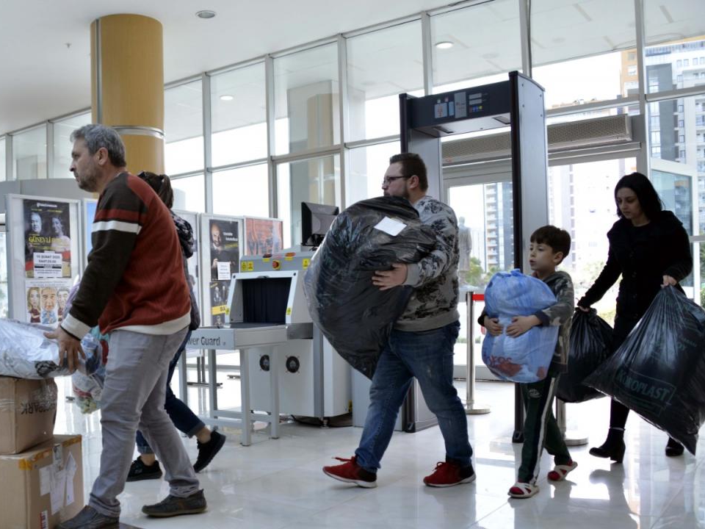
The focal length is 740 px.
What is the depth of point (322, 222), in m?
4.80
